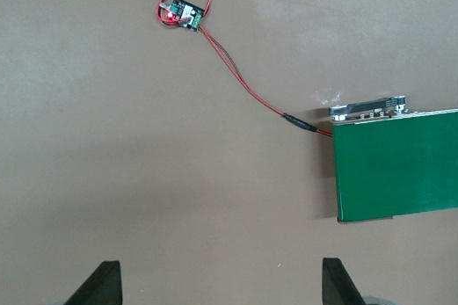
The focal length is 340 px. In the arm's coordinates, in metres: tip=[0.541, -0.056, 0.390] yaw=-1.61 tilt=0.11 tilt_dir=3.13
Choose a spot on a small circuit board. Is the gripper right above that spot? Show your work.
Small circuit board: pixel (181, 10)
Where the gripper would land: (238, 127)
Gap right in the picture: about -0.081 m
Gap up in the picture: about 0.180 m
Picture right, in the arm's axes = (cos(yaw), sin(yaw)) = (cos(-1.61), sin(-1.61)) = (-0.039, -0.999)
Picture up, in the arm's axes = (-sin(yaw), cos(yaw)) = (0.999, -0.039)
Move = gap right * picture right + gap up * picture up = -0.081 * (-0.039, -0.999) + 0.180 * (0.999, -0.039) = (0.183, 0.074) m
Target = tip + move = (0.541, -0.056) + (0.183, 0.074) = (0.724, 0.018) m
Distance to move = sqrt(0.183^2 + 0.074^2) = 0.197 m
Lined up (within 0.02 m)? 0.197 >= 0.02, so no
